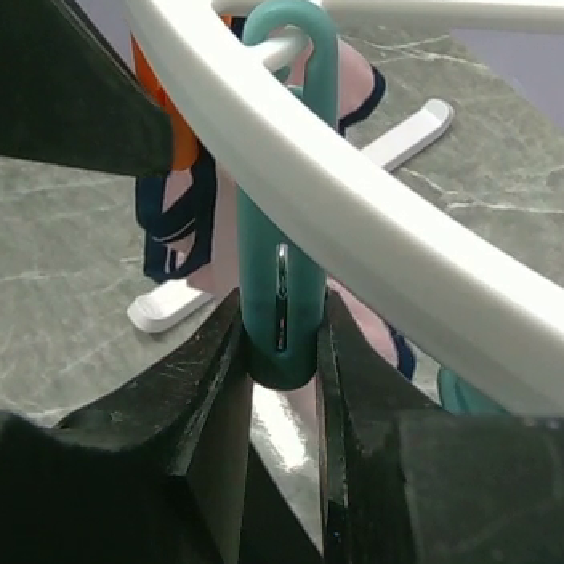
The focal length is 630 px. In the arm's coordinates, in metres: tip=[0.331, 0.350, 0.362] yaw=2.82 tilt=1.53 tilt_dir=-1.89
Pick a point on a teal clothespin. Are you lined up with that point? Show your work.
Teal clothespin: at (282, 279)
Spot straight below the gripper: (284, 304)
Gap right in the picture ≈ 0.003 m
Gap up in the picture ≈ -0.017 m (measured parallel to the ground, though from here the point appears above the landing spot)
Picture right, in the arm's axes = (cos(yaw), sin(yaw)) = (cos(2.82), sin(2.82)) = (-0.949, 0.316)
Picture up, in the arm's axes = (-sin(yaw), cos(yaw)) = (-0.316, -0.949)
Move = gap right × picture right + gap up × picture up = 0.003 × (-0.949, 0.316) + (-0.017) × (-0.316, -0.949) = (0.003, 0.017) m
Target = tip + move = (0.331, 0.350) + (0.003, 0.017) = (0.334, 0.367) m
Distance to move = √(0.003² + 0.017²) = 0.017 m
Lined up (within 0.02 m)? 0.017 < 0.02, so yes
